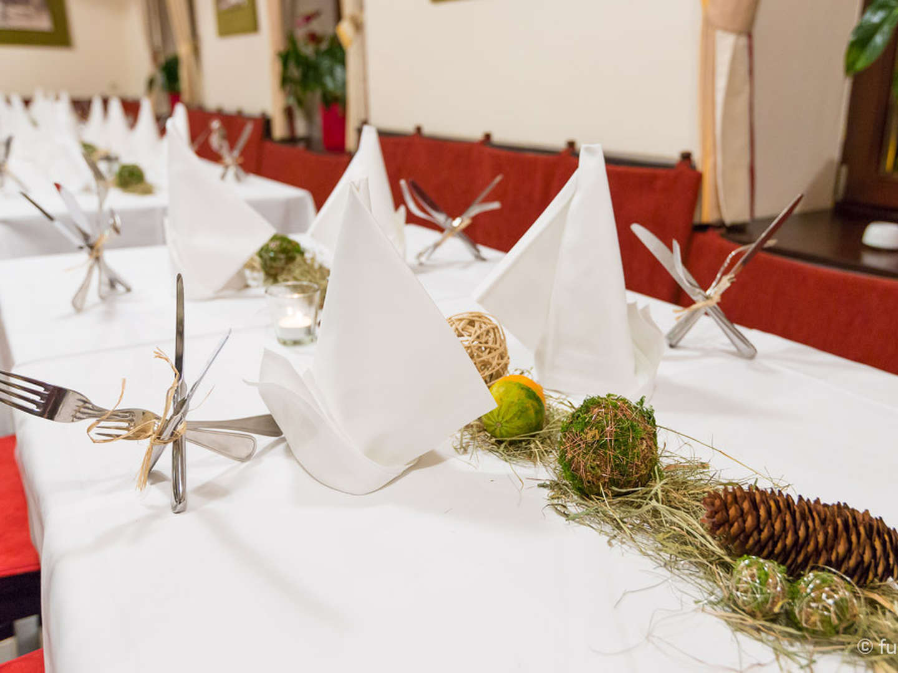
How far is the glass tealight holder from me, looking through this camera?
109.8 cm.
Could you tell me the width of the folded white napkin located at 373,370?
17.2 cm.
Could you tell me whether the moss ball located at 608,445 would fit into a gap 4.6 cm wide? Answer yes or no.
No.
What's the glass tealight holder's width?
5.0 cm.
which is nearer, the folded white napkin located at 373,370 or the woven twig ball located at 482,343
The folded white napkin.
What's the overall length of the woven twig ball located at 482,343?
6.7 cm.
